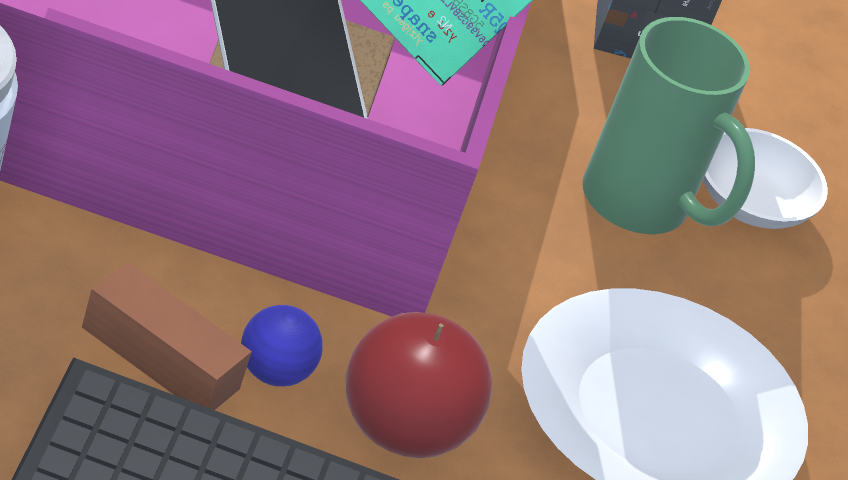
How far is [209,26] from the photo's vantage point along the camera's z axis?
1.728 m

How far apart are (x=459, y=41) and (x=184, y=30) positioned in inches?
7.56

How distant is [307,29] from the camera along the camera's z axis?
1638mm

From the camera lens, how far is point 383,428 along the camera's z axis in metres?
1.490

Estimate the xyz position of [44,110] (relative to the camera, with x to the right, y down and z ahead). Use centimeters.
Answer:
(-20.2, -6.9, 155.5)

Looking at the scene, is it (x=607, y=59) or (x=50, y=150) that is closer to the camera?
(x=50, y=150)

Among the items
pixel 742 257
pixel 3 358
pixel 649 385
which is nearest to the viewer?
pixel 3 358

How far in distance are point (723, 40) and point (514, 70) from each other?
15.8cm

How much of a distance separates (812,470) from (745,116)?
289 millimetres

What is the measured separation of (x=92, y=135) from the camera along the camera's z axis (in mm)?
1559

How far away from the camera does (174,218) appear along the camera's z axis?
5.200 ft

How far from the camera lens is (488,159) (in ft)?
5.617

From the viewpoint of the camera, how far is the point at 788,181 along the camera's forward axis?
5.764 feet

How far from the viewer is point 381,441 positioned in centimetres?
149.9

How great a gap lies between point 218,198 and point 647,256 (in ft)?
0.882

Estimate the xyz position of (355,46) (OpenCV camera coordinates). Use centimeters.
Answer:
(-3.9, -11.0, 165.7)

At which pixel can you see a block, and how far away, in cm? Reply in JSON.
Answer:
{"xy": [165, 338], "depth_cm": 150.1}

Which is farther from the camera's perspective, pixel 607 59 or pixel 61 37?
pixel 607 59

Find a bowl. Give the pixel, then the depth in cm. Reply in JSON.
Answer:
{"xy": [776, 181], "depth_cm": 175.8}
